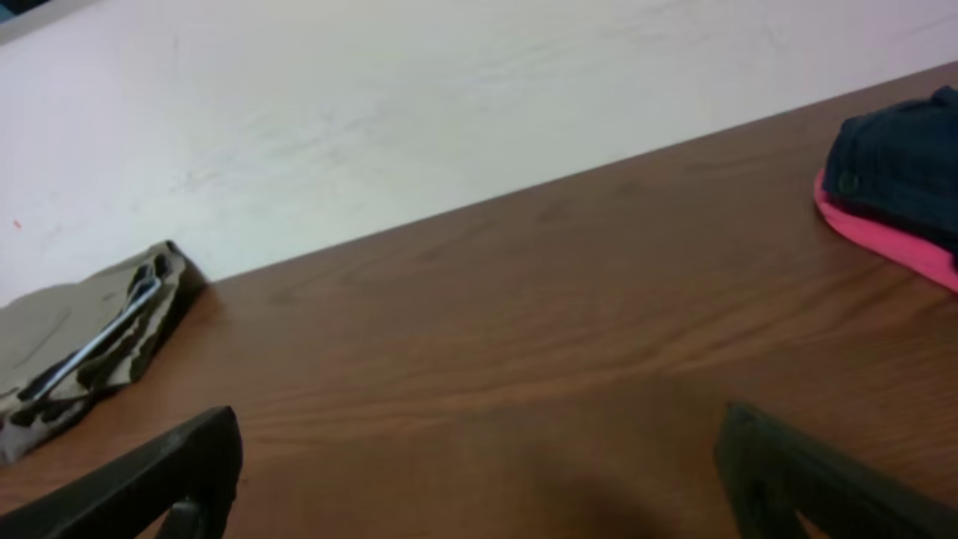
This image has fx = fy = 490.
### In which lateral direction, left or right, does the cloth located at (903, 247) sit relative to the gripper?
I'd say right.

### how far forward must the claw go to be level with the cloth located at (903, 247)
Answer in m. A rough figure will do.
0.22 m in the pointing direction.

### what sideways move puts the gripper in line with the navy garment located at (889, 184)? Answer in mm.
Close to 258 mm right.

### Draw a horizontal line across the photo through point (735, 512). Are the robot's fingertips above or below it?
In the photo, the robot's fingertips are above point (735, 512).

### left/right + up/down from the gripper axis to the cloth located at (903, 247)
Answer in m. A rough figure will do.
You'd move 0.27 m right and 0.05 m down.

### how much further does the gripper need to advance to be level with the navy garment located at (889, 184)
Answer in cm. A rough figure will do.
22 cm or so.

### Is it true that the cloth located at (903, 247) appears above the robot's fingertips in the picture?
Yes.

